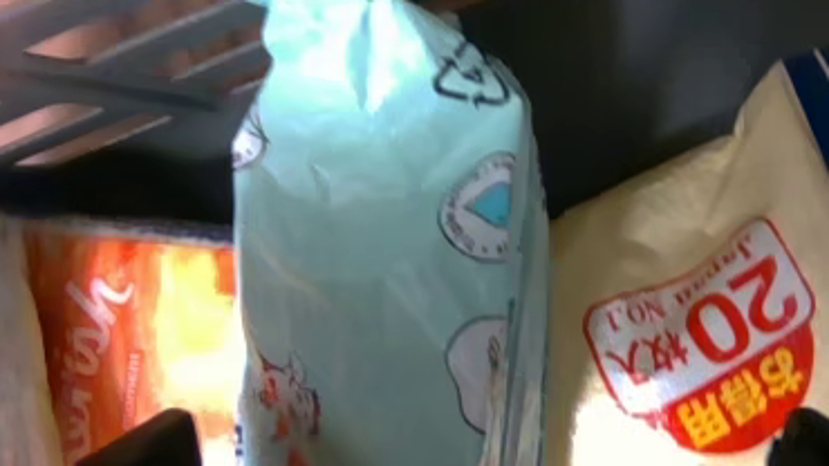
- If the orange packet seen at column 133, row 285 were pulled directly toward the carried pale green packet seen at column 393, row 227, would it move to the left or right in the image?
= right
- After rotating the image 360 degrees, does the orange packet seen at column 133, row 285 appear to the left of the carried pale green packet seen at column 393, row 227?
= yes
